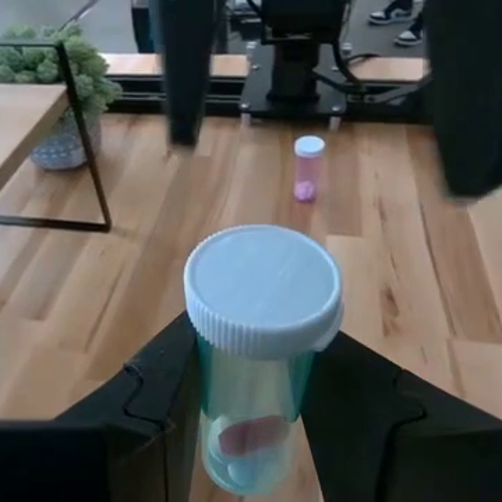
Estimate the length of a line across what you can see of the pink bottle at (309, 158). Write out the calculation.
Physical span ≈ 6.4 cm
Opposite edges: (309, 135), (309, 201)
Span in the image = 201 − 135 = 66 px
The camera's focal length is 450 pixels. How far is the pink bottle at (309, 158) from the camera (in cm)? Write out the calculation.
Distance from the camera = focal length × physical span ÷ span in the image = 450 × 6.4 ÷ 66 = 43.6 cm
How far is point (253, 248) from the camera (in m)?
0.09
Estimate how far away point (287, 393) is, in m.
0.09
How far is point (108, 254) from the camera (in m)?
0.42
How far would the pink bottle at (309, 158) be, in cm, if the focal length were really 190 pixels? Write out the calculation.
Distance from the camera = focal length × physical span ÷ span in the image = 190 × 6.4 ÷ 66 = 18.4 cm
